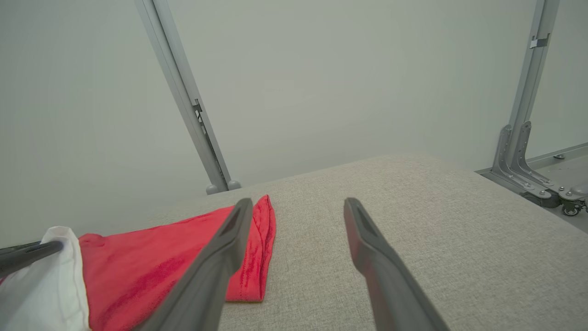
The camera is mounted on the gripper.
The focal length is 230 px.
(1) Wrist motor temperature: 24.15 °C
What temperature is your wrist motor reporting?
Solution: 24.15 °C
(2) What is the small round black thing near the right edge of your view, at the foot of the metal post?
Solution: It is a caster wheel.
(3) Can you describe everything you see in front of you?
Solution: I see a light grey-beige surface with a folded red cloth and some white fabric on its left side. My two dark gripper fingers reach in from the bottom, and another dark object touches the white fabric at the left edge. Behind the surface are pale panels and metal frame posts, with a small caster wheel at the right.
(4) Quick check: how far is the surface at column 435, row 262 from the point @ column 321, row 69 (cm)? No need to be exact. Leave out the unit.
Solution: 56
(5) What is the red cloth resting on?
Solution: The red cloth is resting on the light grey-beige surface.
